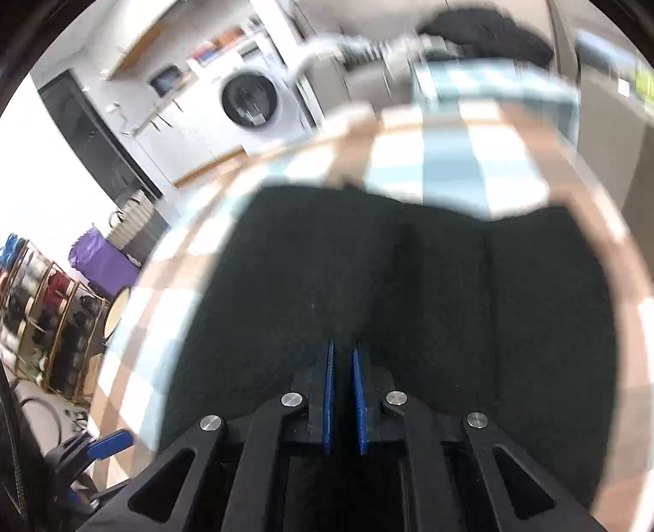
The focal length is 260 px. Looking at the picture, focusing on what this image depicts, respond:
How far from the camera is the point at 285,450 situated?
59 millimetres

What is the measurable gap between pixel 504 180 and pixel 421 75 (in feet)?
3.888

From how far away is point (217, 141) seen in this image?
239.9 cm

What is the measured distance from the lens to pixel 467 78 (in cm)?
82.7

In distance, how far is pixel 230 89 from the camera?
5.974 ft

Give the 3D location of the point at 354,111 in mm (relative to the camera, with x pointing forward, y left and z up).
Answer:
(1457, -160, 979)

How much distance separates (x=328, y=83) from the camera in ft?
4.840

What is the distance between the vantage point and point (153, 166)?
2767 mm

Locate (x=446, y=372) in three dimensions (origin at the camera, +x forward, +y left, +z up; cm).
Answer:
(10.9, -5.7, -5.0)

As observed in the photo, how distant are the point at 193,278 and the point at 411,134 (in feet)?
1.350

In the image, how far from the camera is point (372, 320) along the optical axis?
133 mm

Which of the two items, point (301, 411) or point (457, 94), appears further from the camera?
point (457, 94)

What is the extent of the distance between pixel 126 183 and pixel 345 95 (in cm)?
299.2

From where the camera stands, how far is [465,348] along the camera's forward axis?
11.3cm

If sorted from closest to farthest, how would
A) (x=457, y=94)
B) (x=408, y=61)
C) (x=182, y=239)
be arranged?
1. (x=182, y=239)
2. (x=457, y=94)
3. (x=408, y=61)

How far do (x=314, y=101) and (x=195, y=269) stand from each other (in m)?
1.963

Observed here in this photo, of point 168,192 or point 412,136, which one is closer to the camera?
point 412,136

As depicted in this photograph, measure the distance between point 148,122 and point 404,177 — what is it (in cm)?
340.0

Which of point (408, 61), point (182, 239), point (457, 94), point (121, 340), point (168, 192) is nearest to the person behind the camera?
point (121, 340)

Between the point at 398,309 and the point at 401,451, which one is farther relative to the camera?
the point at 398,309

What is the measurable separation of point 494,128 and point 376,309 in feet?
1.238

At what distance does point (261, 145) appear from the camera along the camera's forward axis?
2289 mm

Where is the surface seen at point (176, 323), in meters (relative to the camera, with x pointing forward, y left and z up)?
(0.318, 0.212, -0.077)
